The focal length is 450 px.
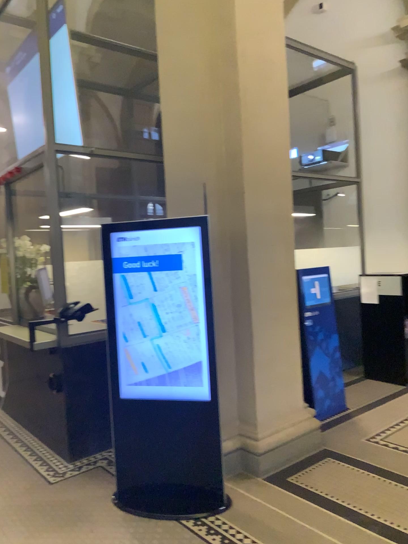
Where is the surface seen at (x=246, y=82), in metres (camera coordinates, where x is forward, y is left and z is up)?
(3.27, -0.31, 1.37)

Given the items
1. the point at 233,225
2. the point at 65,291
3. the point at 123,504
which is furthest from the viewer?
the point at 65,291

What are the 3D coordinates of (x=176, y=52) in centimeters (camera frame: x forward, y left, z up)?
(337, 21, 164)

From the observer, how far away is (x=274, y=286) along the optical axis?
3468mm

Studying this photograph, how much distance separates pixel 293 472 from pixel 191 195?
6.95ft

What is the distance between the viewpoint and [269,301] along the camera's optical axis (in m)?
3.44

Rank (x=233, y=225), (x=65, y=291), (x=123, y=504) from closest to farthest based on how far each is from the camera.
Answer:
(x=123, y=504), (x=233, y=225), (x=65, y=291)

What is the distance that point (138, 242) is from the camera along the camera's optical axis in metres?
2.94

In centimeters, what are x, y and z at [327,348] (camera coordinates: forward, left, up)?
(423, -114, -71)

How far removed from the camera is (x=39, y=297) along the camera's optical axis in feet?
11.9

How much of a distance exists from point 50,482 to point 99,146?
2785mm

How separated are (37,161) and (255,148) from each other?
192 centimetres

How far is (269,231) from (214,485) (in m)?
1.80

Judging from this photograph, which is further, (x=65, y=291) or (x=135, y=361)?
(x=65, y=291)

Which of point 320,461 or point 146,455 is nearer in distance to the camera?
point 146,455

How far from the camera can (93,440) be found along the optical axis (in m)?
3.67

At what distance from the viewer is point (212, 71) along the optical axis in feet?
11.0

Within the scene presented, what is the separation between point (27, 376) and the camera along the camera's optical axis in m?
3.74

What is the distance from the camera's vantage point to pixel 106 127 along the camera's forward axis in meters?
4.15

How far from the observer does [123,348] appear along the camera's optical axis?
3014 mm

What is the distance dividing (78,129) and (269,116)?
1.62 meters

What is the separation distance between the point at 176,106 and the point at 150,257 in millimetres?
1260

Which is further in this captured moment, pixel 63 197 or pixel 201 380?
pixel 63 197
